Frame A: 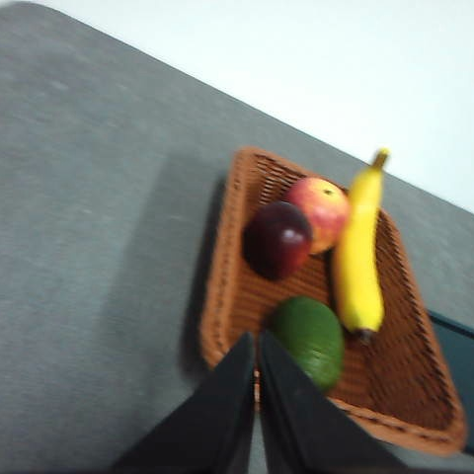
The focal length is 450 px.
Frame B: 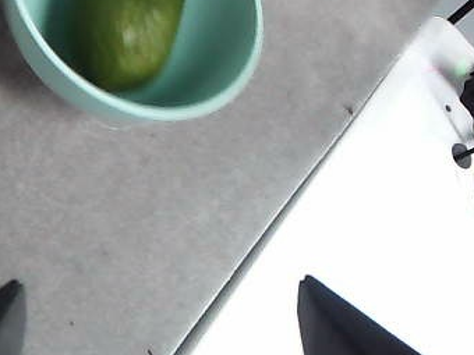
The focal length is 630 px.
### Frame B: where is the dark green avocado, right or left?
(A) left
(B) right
A

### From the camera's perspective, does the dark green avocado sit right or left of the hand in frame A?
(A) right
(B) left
A

